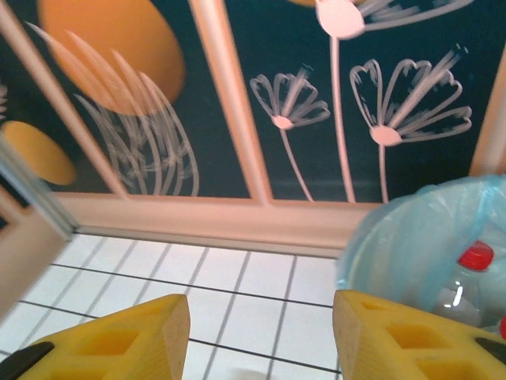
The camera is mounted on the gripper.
Distance from the jaw tips to the red-capped bottle seen at 474,257 along the approach axis? Give it in inches. Reply in plain English.
Roughly 6.4 inches ahead of the tips.

If the gripper were to line up with the blue-green bag seen at 419,237, would it shift left or right? Reply in plain English.
The blue-green bag seen at 419,237? right.

Distance the end effector must still advance to draw even with the blue-green bag seen at 419,237? Give it in inches. Reply in plain English.
Around 6.4 inches to go.

How much lateral travel brings the tool tip in line with the red-capped bottle seen at 474,257? Give it in inches. Reply in plain English.
Something like 7.9 inches to the right.

